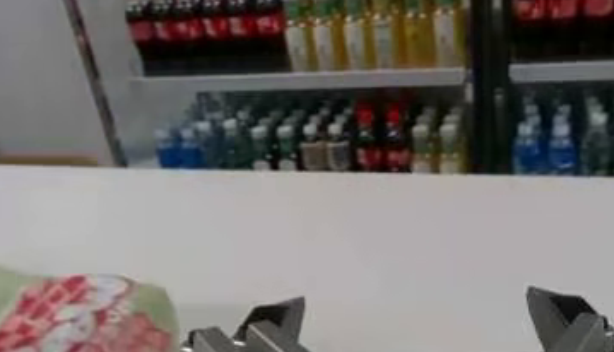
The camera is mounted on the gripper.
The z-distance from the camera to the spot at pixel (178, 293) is 0.50 meters.
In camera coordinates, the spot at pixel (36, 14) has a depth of 2.39 meters.
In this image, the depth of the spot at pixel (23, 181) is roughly 0.78 meters.
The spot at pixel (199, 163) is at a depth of 1.62 meters.
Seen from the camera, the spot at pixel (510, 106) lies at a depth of 1.20 meters.
